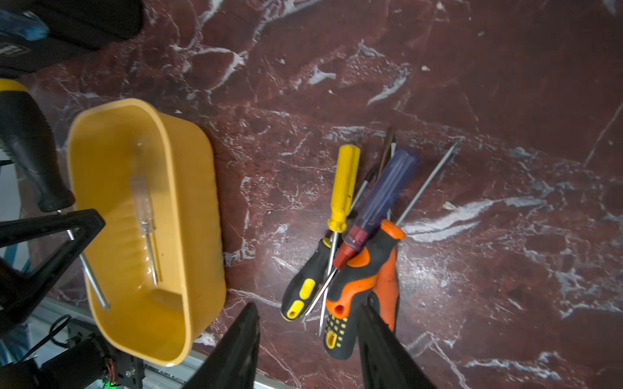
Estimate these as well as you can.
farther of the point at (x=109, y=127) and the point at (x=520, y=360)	the point at (x=109, y=127)
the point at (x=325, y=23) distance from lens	191 mm
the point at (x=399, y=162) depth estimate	163 mm
